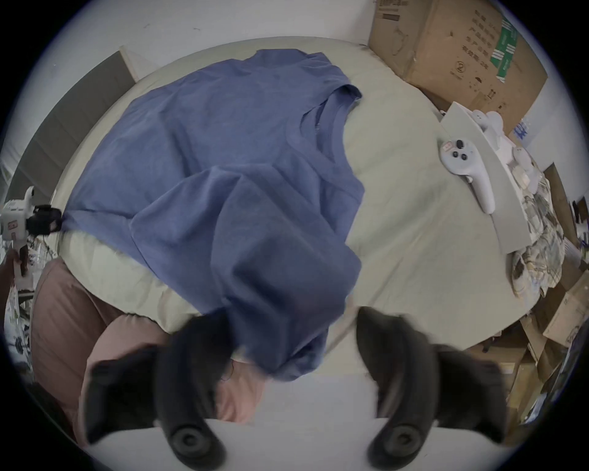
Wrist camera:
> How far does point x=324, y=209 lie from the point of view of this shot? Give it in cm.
The estimated depth of point x=324, y=209 from the camera is 20.2 centimeters.
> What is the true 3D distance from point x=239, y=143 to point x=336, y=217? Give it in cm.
The estimated distance from point x=336, y=217 to point x=239, y=143 is 19.0 centimeters.
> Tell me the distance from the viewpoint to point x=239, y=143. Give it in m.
The distance between the lens and point x=239, y=143 is 0.238 meters.
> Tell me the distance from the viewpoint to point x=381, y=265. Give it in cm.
Looking through the camera, point x=381, y=265 is about 14.2 centimeters away.
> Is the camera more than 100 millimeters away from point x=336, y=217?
Yes.
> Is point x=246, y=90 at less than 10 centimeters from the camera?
No.
